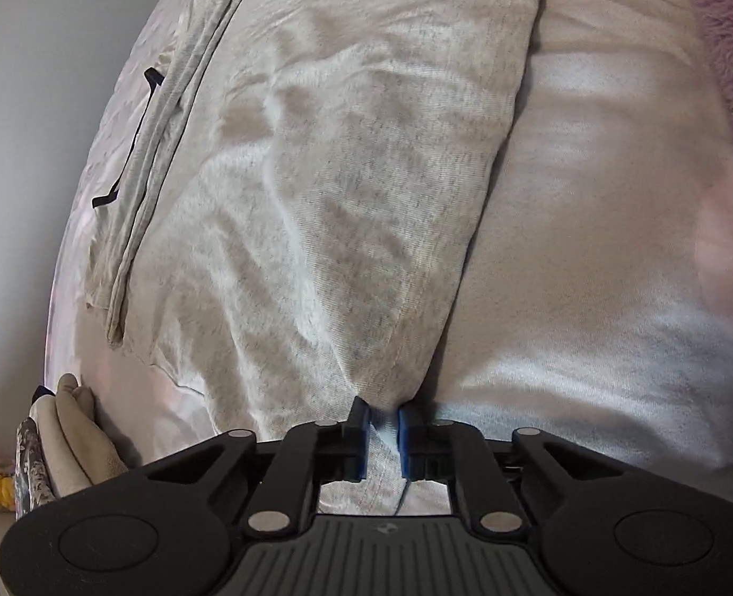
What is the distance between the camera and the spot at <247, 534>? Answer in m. 0.056 metres from the camera.
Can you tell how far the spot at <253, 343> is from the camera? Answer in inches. Roughly 8.3 inches from the viewpoint.
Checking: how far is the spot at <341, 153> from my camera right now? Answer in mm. Roughly 188 millimetres from the viewpoint.
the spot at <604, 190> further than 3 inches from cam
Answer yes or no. Yes.
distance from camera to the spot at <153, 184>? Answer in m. It's about 0.332 metres away.
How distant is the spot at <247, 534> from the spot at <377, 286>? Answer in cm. About 11.7 centimetres apart.
